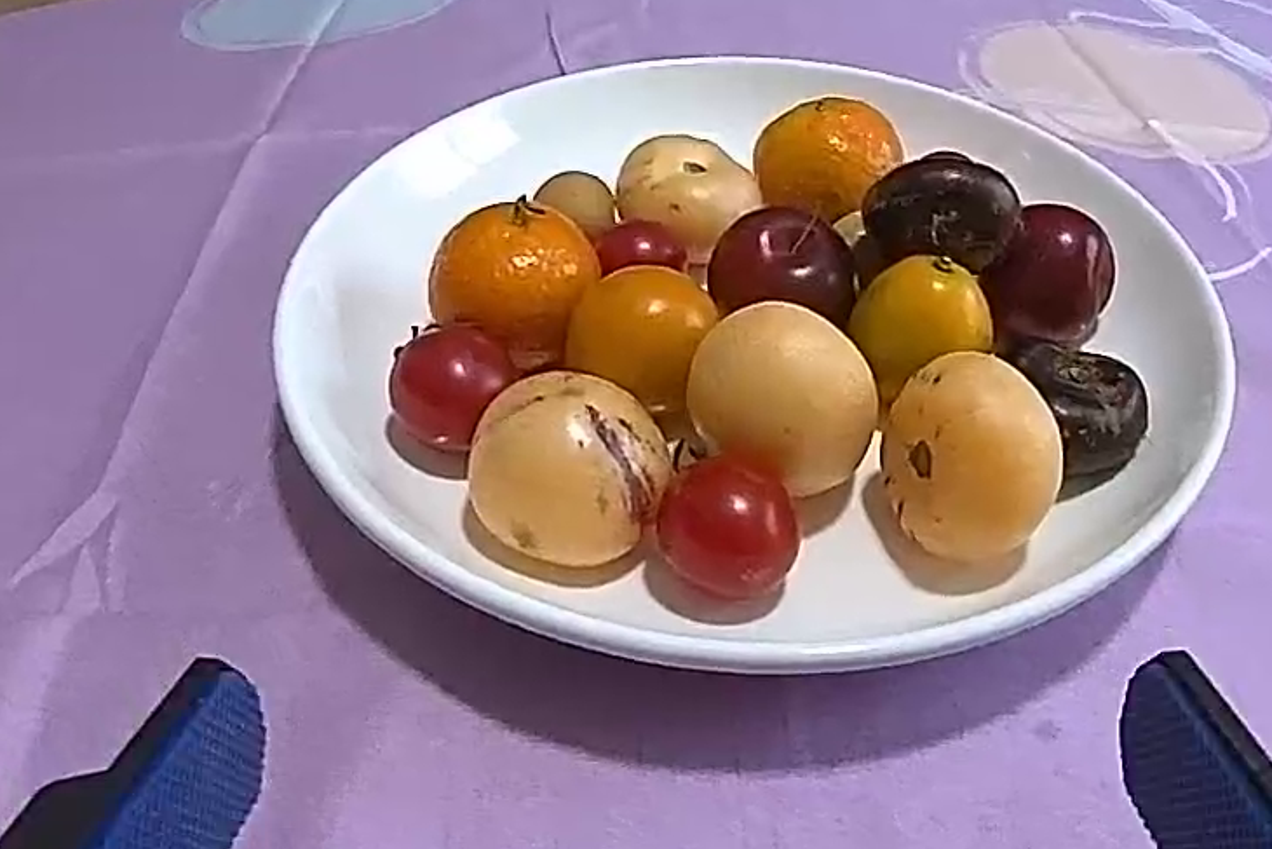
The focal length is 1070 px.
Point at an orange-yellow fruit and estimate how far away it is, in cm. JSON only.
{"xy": [511, 272], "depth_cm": 27.0}
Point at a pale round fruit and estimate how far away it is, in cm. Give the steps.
Location: (781, 391)
Endpoints: (700, 349), (871, 438)
Apparent span = √((871 − 700)² + (438 − 349)²) = 193 px
True span ≈ 4.3 cm
Depth = focal length × true span / apparent span = 1070 × 4.3 / 193 = 23.8 cm
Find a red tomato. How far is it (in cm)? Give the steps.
Location: (723, 525)
Endpoints: (668, 498), (794, 561)
Apparent span = √((794 − 668)² + (561 − 498)²) = 141 px
True span ≈ 2.9 cm
Depth = focal length × true span / apparent span = 1070 × 2.9 / 141 = 22.0 cm
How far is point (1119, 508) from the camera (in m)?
0.240
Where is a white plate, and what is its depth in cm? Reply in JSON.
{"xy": [859, 604], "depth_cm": 23.2}
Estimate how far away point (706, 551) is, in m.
0.219
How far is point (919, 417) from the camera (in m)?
0.226
